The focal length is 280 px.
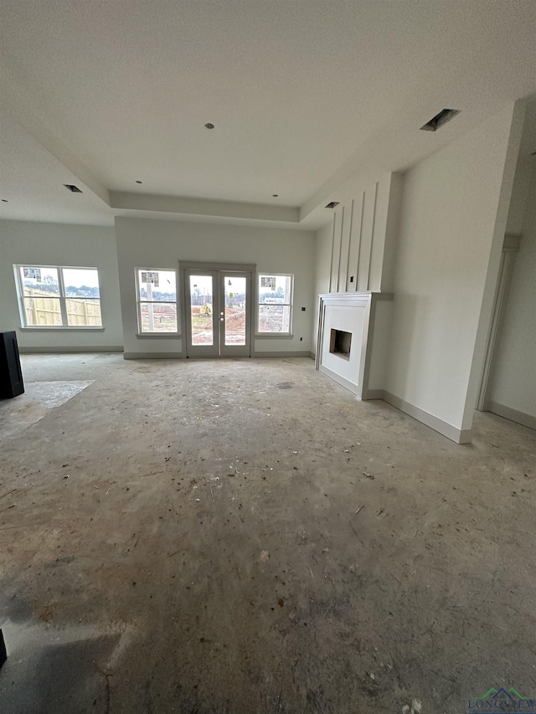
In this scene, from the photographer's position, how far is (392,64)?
2299 mm

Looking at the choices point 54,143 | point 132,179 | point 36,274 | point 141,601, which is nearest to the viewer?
point 141,601

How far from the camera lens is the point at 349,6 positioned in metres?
1.87

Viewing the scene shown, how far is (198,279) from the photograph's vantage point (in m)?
6.47

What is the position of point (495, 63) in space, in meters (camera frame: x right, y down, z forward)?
(1.68, -2.18, 2.08)

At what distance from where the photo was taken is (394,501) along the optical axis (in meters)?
2.05

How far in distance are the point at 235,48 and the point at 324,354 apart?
14.2 feet

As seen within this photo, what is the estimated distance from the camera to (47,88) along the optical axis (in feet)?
8.85

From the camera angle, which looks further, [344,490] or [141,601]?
[344,490]

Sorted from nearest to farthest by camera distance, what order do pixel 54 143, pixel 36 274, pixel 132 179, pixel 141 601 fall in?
1. pixel 141 601
2. pixel 54 143
3. pixel 132 179
4. pixel 36 274

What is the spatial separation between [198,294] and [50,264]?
3.62 metres

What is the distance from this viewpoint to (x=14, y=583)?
1407 mm

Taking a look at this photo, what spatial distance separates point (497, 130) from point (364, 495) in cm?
339

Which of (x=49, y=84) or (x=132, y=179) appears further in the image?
(x=132, y=179)

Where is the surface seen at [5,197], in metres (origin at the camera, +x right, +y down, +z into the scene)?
(-4.60, -2.80, 4.93)

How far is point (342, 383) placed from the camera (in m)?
4.79

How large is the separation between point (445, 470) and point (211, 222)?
6.13 meters

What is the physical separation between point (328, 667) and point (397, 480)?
4.77 ft

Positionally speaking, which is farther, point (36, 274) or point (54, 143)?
point (36, 274)

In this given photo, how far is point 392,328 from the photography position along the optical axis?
4.07 m

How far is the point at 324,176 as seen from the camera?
451 centimetres

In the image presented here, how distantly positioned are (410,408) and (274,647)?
3.14m

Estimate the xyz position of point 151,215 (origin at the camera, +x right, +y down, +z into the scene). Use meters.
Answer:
(-2.41, -2.92, 5.80)
